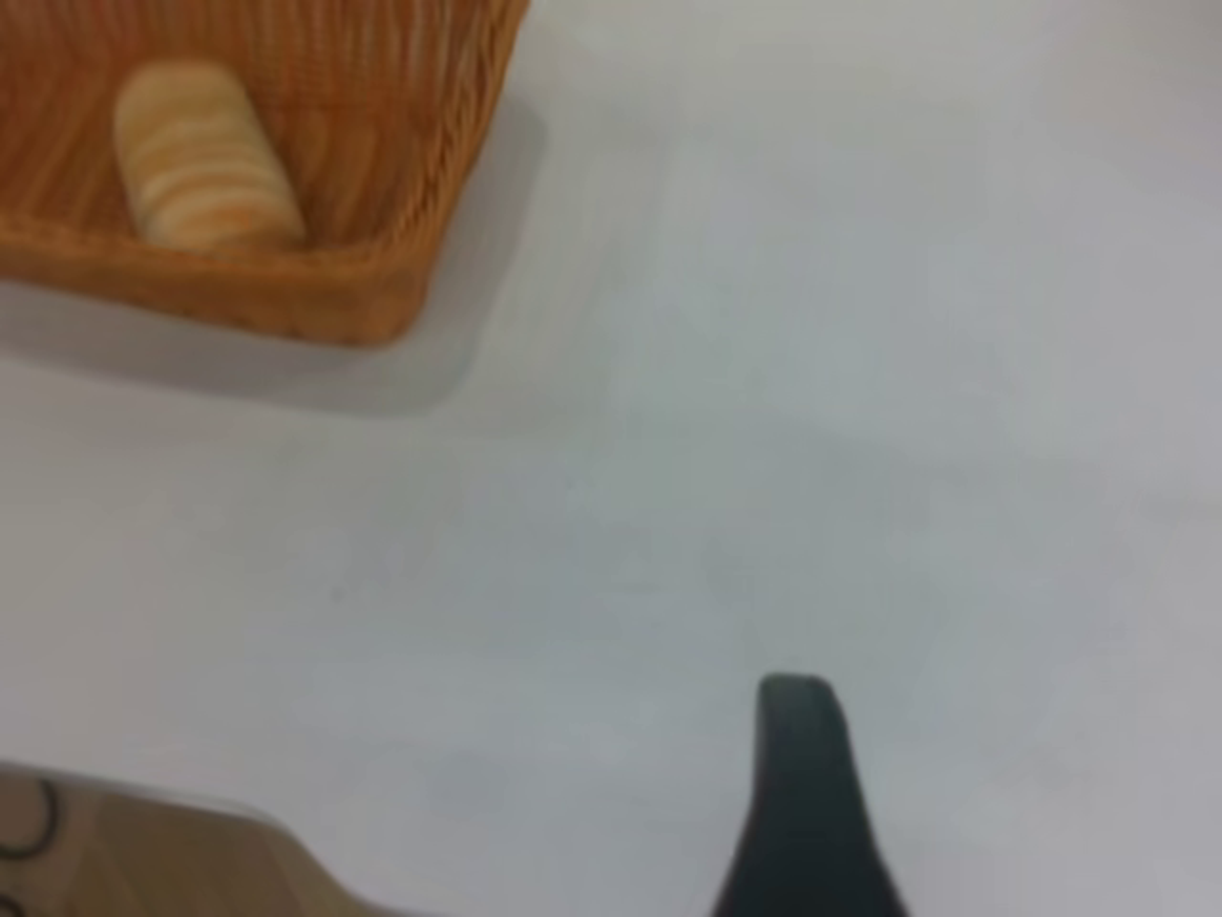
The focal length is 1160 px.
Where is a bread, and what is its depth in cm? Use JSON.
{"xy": [201, 153], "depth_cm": 51.4}
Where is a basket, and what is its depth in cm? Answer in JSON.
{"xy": [287, 287], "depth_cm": 46.2}
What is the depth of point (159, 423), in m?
0.506
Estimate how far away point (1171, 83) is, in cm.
63.3
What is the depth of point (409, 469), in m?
0.498
